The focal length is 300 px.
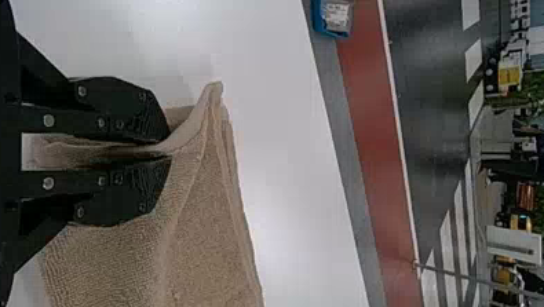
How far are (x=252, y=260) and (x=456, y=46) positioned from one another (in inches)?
224.60

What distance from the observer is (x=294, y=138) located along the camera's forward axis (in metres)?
0.359

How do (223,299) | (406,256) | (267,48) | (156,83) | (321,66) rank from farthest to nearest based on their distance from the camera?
(406,256) > (321,66) > (267,48) > (223,299) > (156,83)

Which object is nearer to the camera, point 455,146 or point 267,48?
point 267,48

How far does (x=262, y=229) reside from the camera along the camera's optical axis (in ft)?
1.054

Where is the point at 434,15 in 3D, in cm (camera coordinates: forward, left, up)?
(384.0, -211.7, 179.6)

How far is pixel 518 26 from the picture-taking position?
31.434 ft

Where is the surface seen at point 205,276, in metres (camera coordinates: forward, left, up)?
(0.248, 0.055, -0.102)

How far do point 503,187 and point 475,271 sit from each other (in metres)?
3.519

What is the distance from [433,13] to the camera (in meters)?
3.803

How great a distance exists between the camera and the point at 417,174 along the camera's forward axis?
132.47 inches

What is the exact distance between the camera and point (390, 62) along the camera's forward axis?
272.2cm

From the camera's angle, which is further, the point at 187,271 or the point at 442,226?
the point at 442,226

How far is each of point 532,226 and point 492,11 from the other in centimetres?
568.2

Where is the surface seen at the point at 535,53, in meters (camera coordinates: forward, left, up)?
(9.294, -8.284, 3.169)

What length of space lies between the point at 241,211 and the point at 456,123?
5434mm

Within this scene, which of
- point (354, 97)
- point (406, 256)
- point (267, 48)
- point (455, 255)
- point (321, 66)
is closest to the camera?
point (267, 48)

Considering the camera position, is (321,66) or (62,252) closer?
(62,252)

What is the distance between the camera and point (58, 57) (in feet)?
0.603

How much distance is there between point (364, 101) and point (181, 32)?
2.286 metres

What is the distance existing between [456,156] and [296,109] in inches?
208.24

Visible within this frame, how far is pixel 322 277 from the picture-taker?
412 mm

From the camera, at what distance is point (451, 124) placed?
4.515 metres
